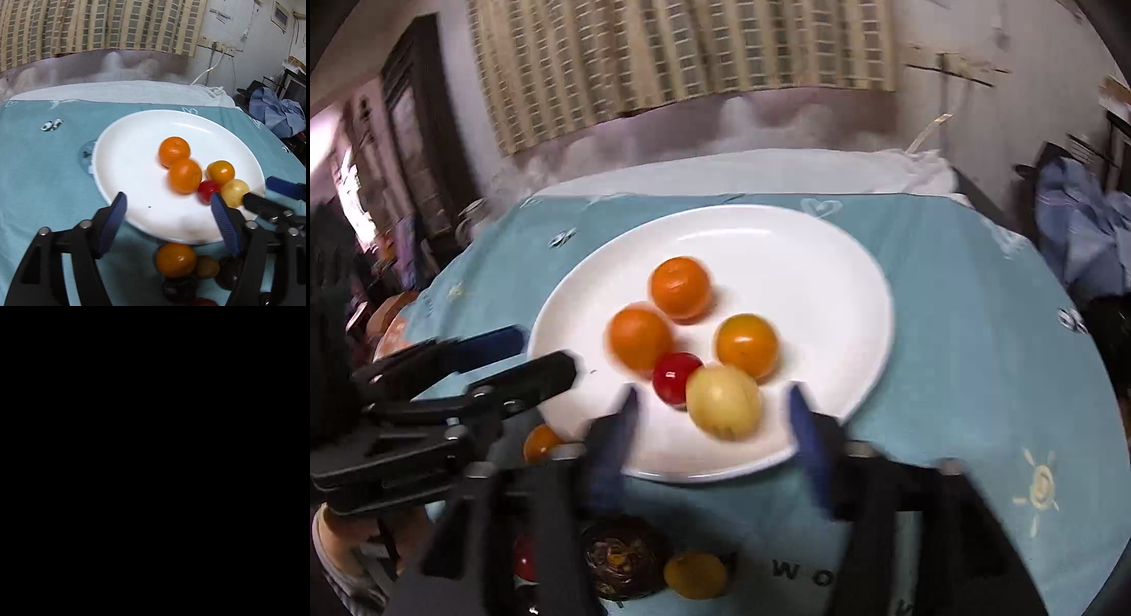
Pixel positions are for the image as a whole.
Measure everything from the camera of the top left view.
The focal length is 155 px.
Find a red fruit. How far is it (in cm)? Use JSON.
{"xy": [208, 190], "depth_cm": 17.3}
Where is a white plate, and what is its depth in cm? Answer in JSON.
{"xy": [127, 154], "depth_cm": 22.8}
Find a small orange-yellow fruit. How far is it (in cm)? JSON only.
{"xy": [220, 172], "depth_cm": 19.7}
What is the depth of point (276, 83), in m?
1.00
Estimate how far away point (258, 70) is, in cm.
106.8
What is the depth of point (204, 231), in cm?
15.3
